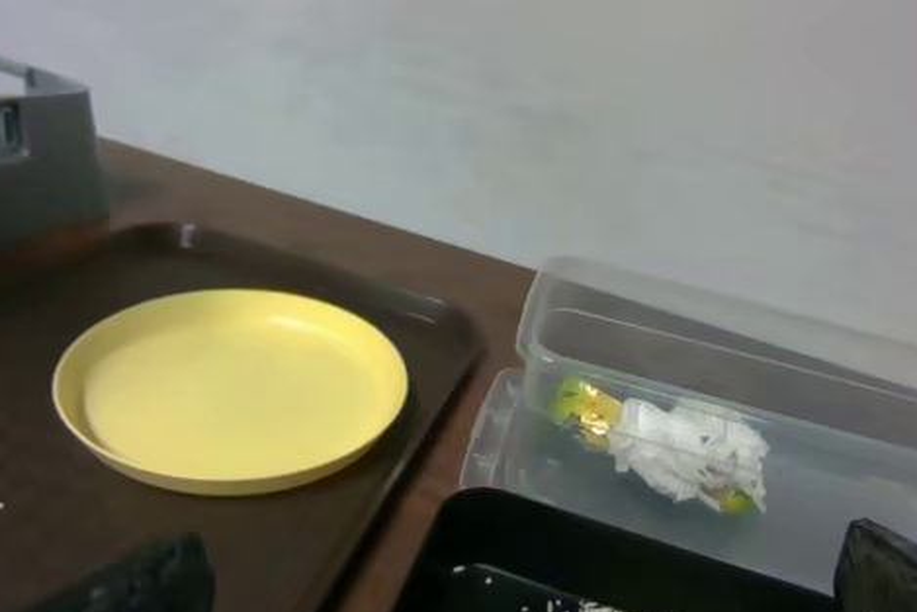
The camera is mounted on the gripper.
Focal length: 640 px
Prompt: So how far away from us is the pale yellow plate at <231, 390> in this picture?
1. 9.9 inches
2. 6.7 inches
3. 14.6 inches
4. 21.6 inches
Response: 3

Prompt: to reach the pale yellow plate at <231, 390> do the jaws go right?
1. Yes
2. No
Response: 2

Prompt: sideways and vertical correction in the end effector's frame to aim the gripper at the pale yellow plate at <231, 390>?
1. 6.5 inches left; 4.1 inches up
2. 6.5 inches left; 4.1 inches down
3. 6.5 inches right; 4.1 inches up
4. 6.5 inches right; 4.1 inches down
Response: 2

